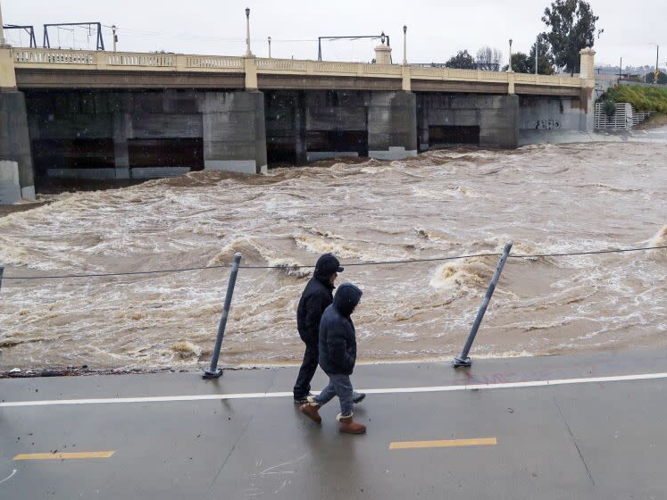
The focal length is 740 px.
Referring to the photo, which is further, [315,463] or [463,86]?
[463,86]

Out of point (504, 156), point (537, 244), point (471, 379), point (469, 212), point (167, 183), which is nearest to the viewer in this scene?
point (471, 379)

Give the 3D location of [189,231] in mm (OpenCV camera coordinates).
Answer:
(-4517, -575, 23178)

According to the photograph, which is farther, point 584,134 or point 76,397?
point 584,134

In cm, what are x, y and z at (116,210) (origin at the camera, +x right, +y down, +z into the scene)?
(-856, -157, 2912)

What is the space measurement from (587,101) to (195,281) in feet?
190

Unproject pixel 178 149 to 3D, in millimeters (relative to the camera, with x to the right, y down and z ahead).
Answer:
(-8907, -5759, 42294)

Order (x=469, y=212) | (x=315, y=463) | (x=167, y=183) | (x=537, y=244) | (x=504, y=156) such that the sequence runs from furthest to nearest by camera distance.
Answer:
1. (x=504, y=156)
2. (x=167, y=183)
3. (x=469, y=212)
4. (x=537, y=244)
5. (x=315, y=463)

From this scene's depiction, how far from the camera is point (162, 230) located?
23.6 meters

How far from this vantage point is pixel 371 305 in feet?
43.6

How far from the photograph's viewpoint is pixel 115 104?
41654 millimetres

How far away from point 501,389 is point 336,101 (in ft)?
146

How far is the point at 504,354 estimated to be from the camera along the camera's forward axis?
913cm

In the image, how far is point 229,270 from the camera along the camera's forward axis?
16.9 metres

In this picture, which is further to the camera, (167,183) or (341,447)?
(167,183)

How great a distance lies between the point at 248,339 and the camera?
1155 cm

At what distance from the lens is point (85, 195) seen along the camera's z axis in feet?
110

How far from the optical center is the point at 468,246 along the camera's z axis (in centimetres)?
1919

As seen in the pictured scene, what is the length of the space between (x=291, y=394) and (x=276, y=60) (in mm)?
36948

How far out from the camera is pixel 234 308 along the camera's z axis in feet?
44.4

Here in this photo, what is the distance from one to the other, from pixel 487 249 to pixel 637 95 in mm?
58142

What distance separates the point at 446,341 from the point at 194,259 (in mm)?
9798

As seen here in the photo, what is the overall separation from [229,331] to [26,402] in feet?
16.2
